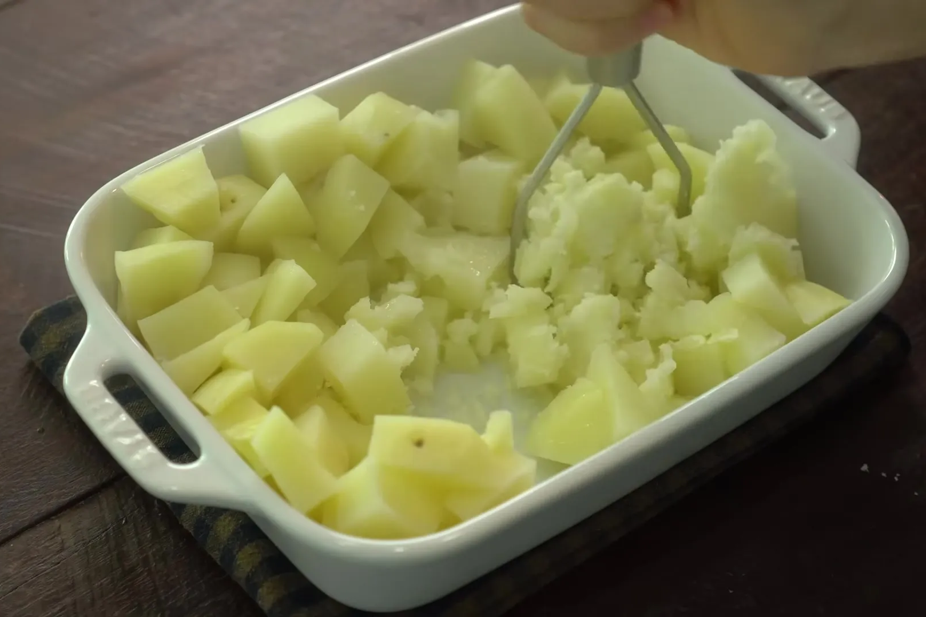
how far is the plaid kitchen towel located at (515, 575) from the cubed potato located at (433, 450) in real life 0.058 m.
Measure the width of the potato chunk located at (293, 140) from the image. 0.031 m.
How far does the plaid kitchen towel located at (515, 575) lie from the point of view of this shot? 0.494 m.
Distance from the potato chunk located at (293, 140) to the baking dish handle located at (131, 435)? 0.147 m.
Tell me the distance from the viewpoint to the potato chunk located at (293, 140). 0.559 m.
